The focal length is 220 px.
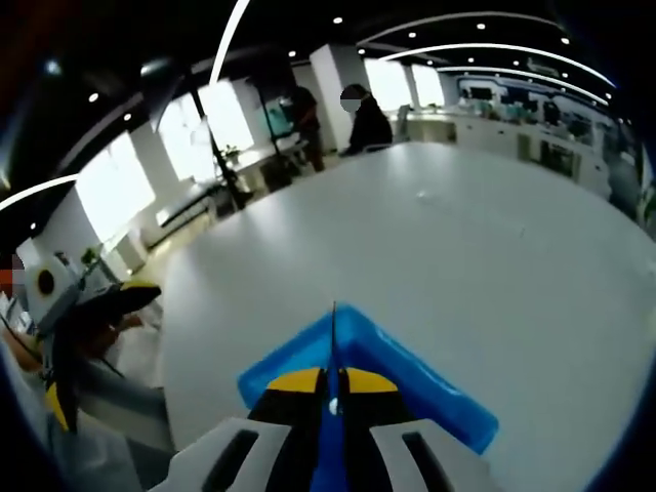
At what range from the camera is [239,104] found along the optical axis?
2.808 metres

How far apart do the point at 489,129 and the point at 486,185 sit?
199.8 cm

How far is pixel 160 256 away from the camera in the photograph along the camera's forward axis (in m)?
2.621

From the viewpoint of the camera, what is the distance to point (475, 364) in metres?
0.157

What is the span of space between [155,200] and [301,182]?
3798 millimetres

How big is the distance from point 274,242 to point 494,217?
0.437 m

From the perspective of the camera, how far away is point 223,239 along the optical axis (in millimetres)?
523

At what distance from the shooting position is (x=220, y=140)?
2.987 meters

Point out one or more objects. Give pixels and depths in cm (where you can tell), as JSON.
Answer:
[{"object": "tweezers", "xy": [333, 332]}, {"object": "white worktop", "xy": [461, 236], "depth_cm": 30.0}, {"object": "blue container", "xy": [431, 394], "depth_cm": 13.2}]

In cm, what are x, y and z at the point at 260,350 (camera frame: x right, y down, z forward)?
(-8.3, 10.4, 23.6)

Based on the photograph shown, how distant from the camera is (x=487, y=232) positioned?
29.0 cm

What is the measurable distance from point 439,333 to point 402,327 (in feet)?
0.135

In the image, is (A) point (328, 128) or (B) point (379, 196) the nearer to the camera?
(B) point (379, 196)

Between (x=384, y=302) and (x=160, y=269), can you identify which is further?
(x=160, y=269)

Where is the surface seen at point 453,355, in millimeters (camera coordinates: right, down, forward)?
(119, 89, 173)

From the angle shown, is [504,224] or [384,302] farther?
[504,224]

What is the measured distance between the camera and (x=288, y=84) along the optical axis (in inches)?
47.90

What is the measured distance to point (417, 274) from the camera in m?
0.268
